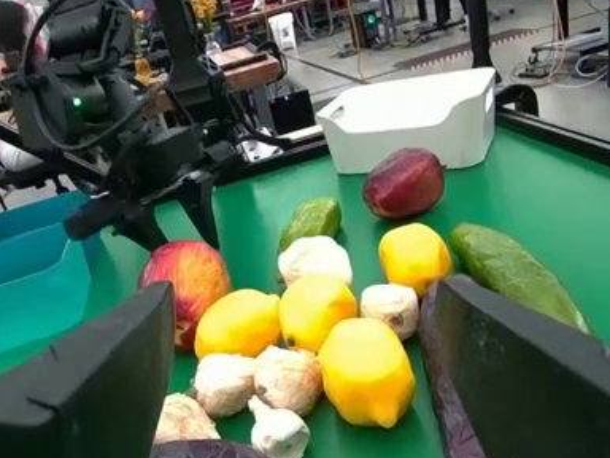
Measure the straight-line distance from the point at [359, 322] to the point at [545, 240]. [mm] approx 205 millimeters
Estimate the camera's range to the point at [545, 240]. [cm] Depth: 44.0 centimeters.
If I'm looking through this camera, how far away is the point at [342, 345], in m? 0.308 meters, roughly.
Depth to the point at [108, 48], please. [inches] About 18.4 inches from the camera.
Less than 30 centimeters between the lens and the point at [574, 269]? no
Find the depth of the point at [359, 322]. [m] I'd say 0.324 meters.
